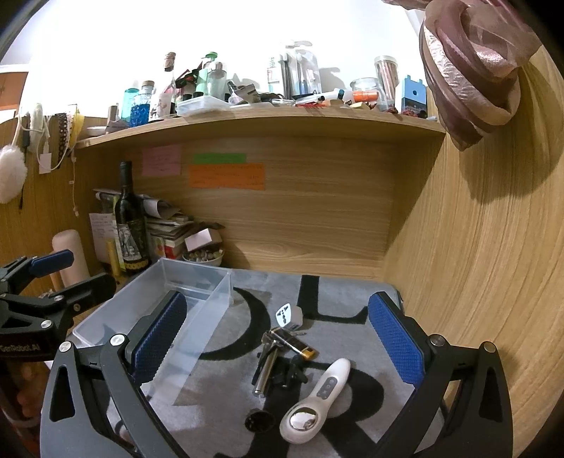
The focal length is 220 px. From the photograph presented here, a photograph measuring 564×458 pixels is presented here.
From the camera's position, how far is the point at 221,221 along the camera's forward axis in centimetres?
56.8

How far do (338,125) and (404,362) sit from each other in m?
0.338

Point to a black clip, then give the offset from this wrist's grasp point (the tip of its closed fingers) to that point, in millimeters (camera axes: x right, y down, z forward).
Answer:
[293,373], offset (21, 149, 116)

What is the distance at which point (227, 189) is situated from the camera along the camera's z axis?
54.0 cm

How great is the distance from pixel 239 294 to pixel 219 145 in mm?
363

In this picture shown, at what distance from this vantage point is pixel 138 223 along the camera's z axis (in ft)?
1.359

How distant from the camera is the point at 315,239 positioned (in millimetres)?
543

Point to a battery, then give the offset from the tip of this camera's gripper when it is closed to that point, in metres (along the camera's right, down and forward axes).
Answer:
[300, 347], offset (0.035, 0.134, 0.166)

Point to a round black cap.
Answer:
(259, 421)

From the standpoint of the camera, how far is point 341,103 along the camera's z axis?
0.255 metres

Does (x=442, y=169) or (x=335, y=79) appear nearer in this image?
(x=442, y=169)

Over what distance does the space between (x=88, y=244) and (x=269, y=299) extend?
51.7 centimetres

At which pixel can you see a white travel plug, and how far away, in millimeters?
[289,315], 337 millimeters

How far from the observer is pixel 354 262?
0.541 metres

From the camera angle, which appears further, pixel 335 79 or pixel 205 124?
pixel 335 79

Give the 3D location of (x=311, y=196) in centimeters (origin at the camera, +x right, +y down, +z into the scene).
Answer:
(8.4, -9.0, 51.3)

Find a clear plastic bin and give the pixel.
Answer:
[206, 322]

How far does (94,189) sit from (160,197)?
212 millimetres

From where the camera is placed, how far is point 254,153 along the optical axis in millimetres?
501

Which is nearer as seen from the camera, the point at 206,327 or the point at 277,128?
the point at 206,327

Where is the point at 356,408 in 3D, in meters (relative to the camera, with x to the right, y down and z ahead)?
(0.101, 0.218, 0.193)

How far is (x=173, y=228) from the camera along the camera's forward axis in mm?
474
